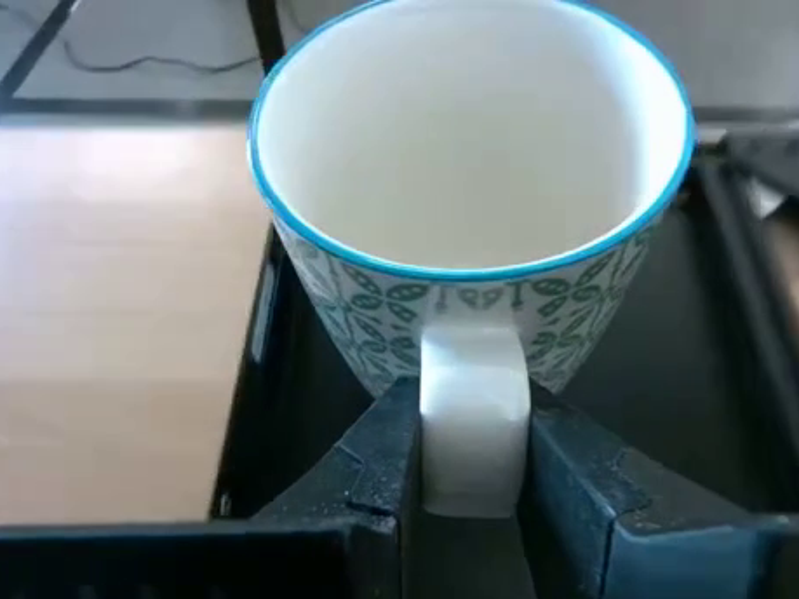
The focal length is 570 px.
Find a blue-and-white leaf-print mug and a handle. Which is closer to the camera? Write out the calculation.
Blue-and-white leaf-print mug: at (470, 127), depth ≈ 14.9 cm
Handle: at (474, 392), depth ≈ 9.0 cm
Comparison: 9.0 < 14.9
Answer: handle
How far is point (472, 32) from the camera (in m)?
0.134
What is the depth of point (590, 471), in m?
0.071
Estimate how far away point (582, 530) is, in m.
0.071
